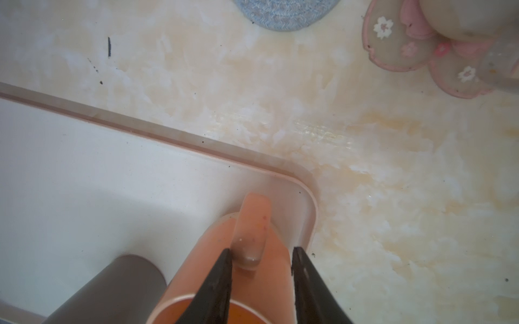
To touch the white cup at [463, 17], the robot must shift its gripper 4.9 inches to the right, 4.3 inches up and 2.8 inches forward.
